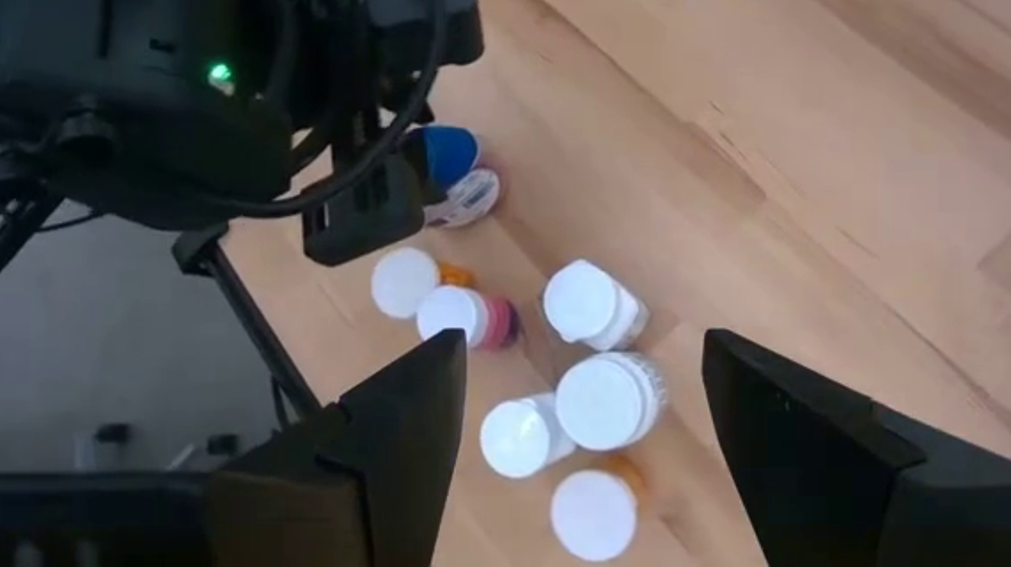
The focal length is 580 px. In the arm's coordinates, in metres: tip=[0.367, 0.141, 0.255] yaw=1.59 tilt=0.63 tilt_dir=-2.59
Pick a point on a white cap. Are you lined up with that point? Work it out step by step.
White cap: at (595, 512)
Going straight down, the gripper lands at: (706, 355)
Gap right in the image: about -0.054 m
Gap up in the image: about -0.081 m
Image right, in the arm's axes = (cos(yaw), sin(yaw)) = (cos(1.59), sin(1.59)) = (-0.019, 1.000)
Image up, in the arm's axes = (-sin(yaw), cos(yaw)) = (-1.000, -0.019)
Move = gap right * image right + gap up * image up = -0.054 * (-0.019, 1.000) + (-0.081) * (-1.000, -0.019) = (0.082, -0.052) m
Goal = tip + move = (0.367, 0.141) + (0.082, -0.052) = (0.449, 0.089) m
Distance to move = sqrt(0.082^2 + (-0.052)^2) = 0.097 m
Lined up (within 0.02 m)? 0.097 >= 0.02, so no
